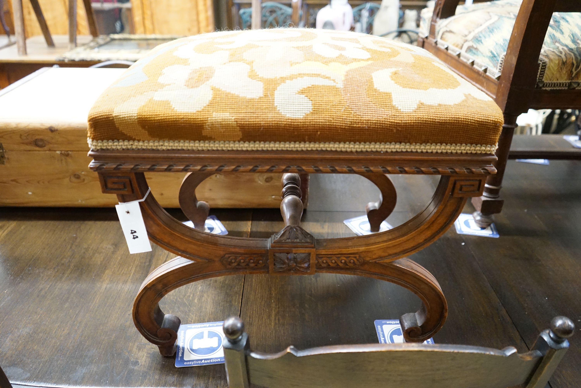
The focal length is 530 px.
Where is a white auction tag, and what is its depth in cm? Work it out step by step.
Position in the image: (133, 226)
Edges: (127, 202), (140, 252)
Size in the image = √((140 - 127)² + (252 - 202)²) = 52 px
Real size ≈ 7.5 cm
Depth = focal length × real size / size in the image = 530 × 7.5 / 52 = 76.4 cm
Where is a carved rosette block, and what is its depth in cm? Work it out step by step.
Position in the image: (291, 252)
Edges: (282, 274), (302, 228)
Size in the image = √((302 - 282)² + (274 - 228)²) = 50 px
Real size ≈ 7.6 cm
Depth = focal length × real size / size in the image = 530 × 7.6 / 50 = 80.6 cm
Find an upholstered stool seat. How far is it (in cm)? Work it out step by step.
Position in the image: (291, 139)
Edges: (91, 153), (495, 148)
Size in the image = √((495 - 91)² + (153 - 148)²) = 404 px
Real size ≈ 54.2 cm
Depth = focal length × real size / size in the image = 530 × 54.2 / 404 = 71.1 cm
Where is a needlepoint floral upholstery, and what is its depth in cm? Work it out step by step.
Position in the image: (294, 98)
Edges: (103, 95), (495, 104)
Size in the image = √((495 - 103)² + (104 - 95)²) = 392 px
Real size ≈ 51.1 cm
Depth = focal length × real size / size in the image = 530 × 51.1 / 392 = 69.1 cm
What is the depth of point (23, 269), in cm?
109.1
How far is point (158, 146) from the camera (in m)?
0.690
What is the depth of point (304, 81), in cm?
70.2
